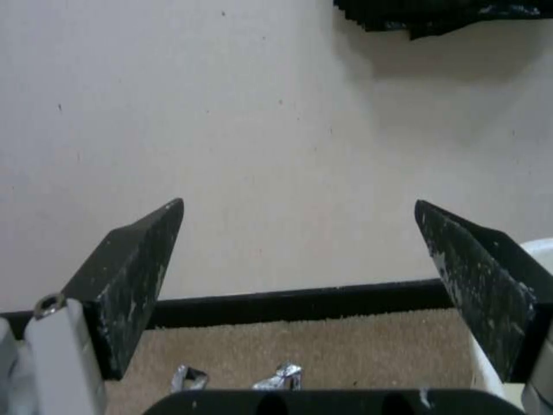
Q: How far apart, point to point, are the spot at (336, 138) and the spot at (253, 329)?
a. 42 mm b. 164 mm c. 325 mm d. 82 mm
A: c. 325 mm
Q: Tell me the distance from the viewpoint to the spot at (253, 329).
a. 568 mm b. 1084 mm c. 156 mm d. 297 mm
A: a. 568 mm
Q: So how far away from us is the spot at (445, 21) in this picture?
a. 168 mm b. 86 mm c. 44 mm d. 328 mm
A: d. 328 mm
